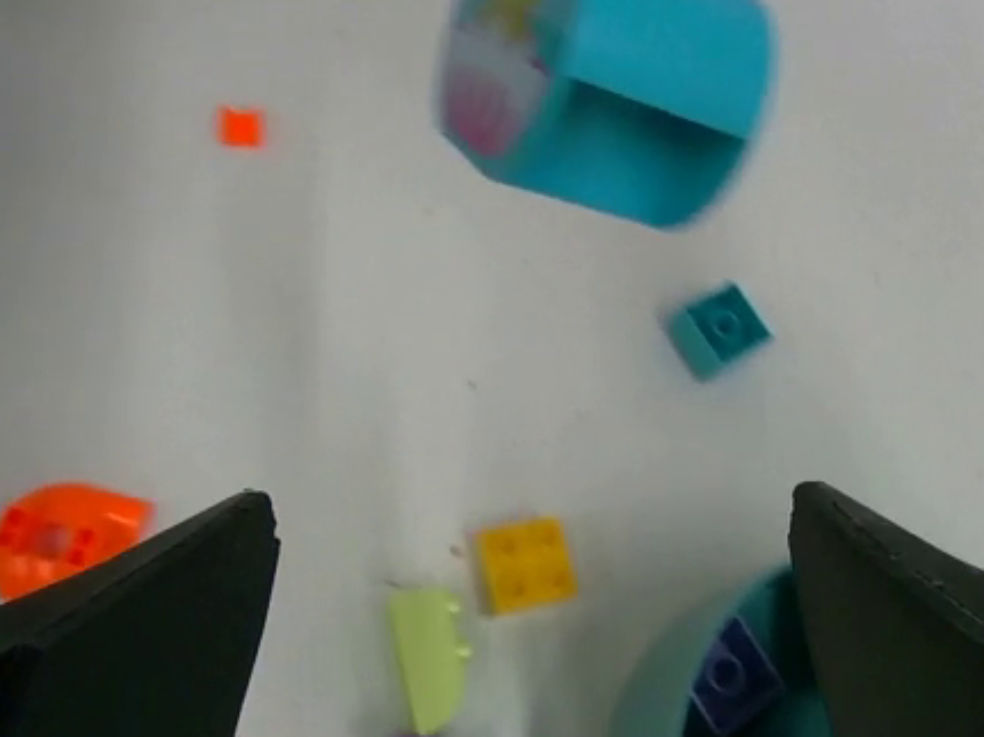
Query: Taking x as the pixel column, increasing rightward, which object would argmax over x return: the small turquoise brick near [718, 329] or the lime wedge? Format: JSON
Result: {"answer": "the small turquoise brick"}
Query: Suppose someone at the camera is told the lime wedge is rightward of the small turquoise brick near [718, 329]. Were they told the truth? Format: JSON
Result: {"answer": "no"}
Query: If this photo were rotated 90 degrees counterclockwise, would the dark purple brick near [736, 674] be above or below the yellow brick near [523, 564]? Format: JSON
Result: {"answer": "above"}
